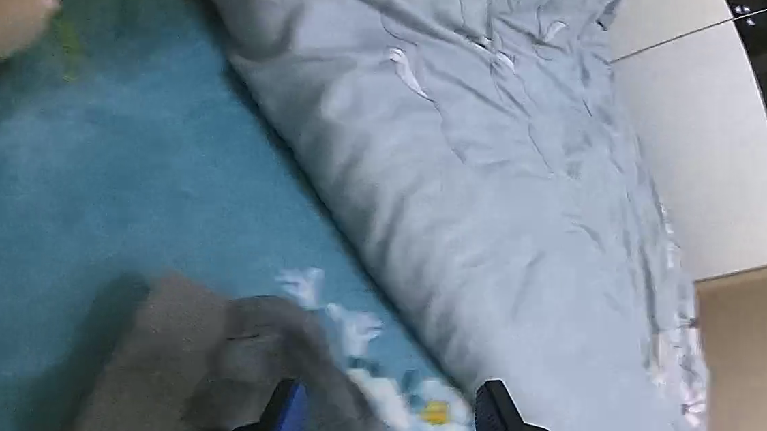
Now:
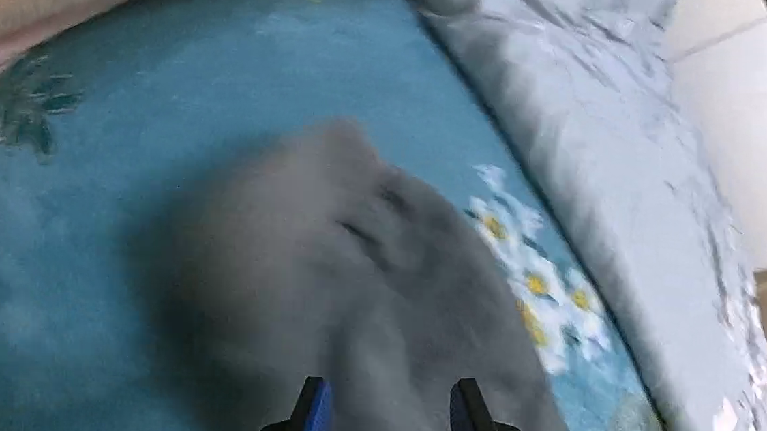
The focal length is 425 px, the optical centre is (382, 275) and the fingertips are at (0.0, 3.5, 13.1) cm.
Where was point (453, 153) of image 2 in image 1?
[245, 261]
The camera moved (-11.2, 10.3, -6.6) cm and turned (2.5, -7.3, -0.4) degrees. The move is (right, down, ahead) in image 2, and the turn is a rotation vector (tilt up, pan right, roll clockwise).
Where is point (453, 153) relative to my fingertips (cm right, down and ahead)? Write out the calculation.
Same point in image 1: (245, 261)
Lens distortion: small
Corrected for the turn = (245, 261) rotated by (-2.5, 7.3, 0.4) degrees = (303, 279)
Disparity in x = 303 − 453 = -150 px
Pixels from centre = 303 − 382 = -79 px
Depth = (focal length × move right − pixels from centre × move ahead) ÷ disparity = (425 × (-11.2) − (-79) × (-6.6)) ÷ (-150) = (-4760 − 521.4) ÷ (-150) = -5281.4 ÷ (-150) = 35.2 cm
Right of the camera ≈ 6.1 cm
Down from the camera ≈ -10.5 cm
Offset = (right, down, depth) − fingertips = (6.1, -10.5, 35.2) − (0.0, 3.5, 13.1) = (6.1, -14.0, 22.1) cm
Between the fingers? no
